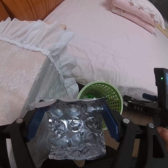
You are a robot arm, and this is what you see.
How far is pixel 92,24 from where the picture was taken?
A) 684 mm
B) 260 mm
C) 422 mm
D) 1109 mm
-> A
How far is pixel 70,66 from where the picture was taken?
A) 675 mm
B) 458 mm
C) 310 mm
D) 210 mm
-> C
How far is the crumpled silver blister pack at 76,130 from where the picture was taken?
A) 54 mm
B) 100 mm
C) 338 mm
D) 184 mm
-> B
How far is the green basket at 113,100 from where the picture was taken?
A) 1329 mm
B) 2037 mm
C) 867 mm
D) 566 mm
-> D
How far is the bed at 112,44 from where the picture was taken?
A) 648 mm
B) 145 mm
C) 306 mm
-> A
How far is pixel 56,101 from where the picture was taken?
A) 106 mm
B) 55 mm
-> A
